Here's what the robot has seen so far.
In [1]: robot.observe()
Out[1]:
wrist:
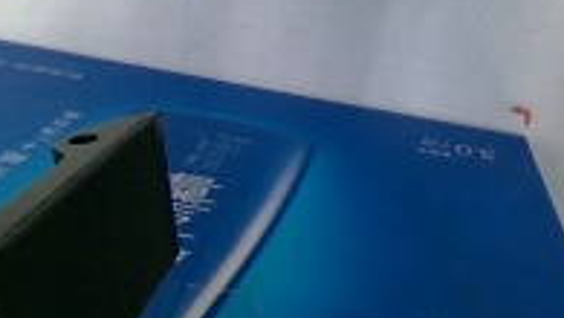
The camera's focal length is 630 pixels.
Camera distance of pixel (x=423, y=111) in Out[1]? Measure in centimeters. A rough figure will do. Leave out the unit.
27

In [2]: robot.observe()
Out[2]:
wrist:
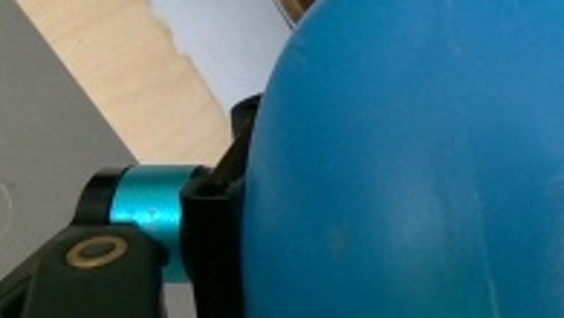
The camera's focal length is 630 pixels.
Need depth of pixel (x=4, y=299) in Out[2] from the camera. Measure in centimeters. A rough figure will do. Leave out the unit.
8

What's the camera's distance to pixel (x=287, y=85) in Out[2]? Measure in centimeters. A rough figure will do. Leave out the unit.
8

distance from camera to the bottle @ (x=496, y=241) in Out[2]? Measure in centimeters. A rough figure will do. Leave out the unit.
6

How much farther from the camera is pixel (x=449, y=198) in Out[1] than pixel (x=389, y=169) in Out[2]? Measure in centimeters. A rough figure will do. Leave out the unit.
14

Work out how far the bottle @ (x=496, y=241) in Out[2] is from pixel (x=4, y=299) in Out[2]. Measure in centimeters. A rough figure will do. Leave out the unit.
6

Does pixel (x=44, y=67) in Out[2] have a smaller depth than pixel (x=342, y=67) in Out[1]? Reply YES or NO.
NO.

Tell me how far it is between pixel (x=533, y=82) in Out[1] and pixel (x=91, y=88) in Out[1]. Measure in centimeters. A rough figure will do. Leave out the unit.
18

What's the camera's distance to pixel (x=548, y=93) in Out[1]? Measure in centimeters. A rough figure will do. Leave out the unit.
26

